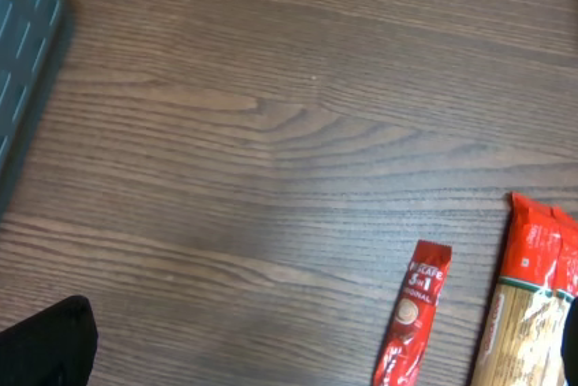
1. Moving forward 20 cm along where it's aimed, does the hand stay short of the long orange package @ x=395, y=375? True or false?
False.
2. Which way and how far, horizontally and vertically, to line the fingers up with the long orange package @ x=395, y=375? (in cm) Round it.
Right 5 cm, then down 19 cm.
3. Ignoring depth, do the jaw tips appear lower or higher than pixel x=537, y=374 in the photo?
Higher.
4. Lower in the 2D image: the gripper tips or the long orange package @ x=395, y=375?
The long orange package @ x=395, y=375.
